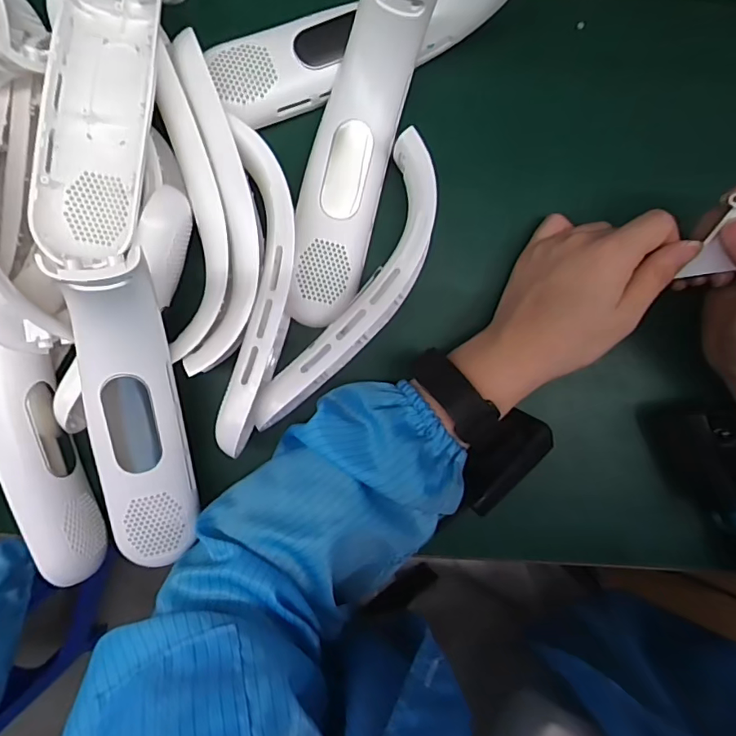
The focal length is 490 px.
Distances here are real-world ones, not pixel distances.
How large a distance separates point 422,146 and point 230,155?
110 millimetres

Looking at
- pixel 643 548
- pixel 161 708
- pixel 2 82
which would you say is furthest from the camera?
pixel 643 548

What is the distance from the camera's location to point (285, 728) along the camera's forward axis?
0.194 meters

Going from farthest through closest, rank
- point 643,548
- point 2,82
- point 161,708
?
point 643,548 > point 2,82 > point 161,708

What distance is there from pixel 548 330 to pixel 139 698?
0.271 meters

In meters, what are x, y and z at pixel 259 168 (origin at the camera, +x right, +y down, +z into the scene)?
(-0.063, -0.114, 0.282)

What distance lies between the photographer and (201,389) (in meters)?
0.316

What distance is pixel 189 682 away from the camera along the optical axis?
0.213 m

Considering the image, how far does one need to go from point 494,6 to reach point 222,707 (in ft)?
1.250

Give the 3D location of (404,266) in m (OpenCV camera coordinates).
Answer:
(0.021, -0.059, 0.289)

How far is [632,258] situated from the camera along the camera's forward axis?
278 mm

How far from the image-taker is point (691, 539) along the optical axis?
34.8 centimetres

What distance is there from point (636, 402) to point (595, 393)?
1.14 inches

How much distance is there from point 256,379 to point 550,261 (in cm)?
18.8

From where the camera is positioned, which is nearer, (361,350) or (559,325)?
(559,325)

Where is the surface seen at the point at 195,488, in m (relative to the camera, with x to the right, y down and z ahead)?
(-0.109, 0.076, 0.311)

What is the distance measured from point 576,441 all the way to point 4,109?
0.414 metres

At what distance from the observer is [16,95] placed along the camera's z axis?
0.897 ft

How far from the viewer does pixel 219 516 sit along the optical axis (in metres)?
0.296

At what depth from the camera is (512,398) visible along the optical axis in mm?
289

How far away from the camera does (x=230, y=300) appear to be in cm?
29.5

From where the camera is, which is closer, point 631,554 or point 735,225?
point 735,225
